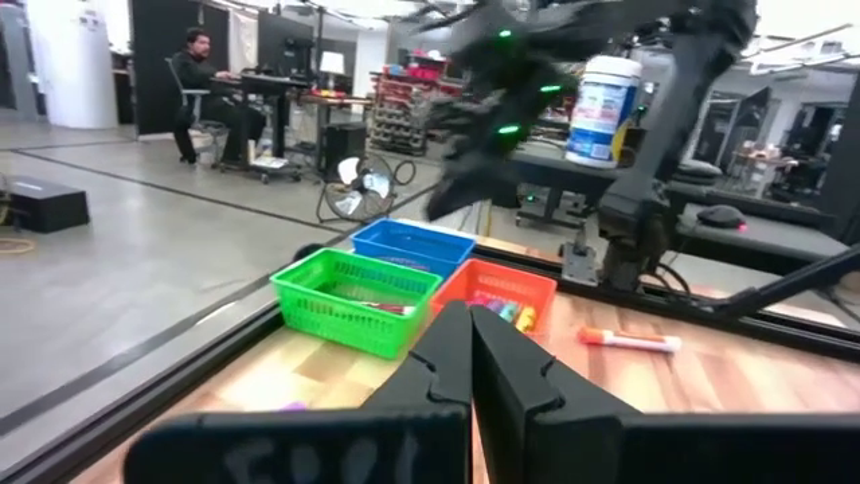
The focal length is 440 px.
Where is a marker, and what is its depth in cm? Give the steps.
Position in the image: (593, 336)
Opposite edges: (578, 335), (681, 345)
Apparent span = √((681 - 578)² + (345 - 335)²) = 103 px
True span ≈ 12.4 cm
Distance = focal length · true span / apparent span = 440 · 12.4 / 103 = 53.0 cm
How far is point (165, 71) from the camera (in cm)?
390.9
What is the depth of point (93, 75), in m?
4.373
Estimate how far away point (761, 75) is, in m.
3.741
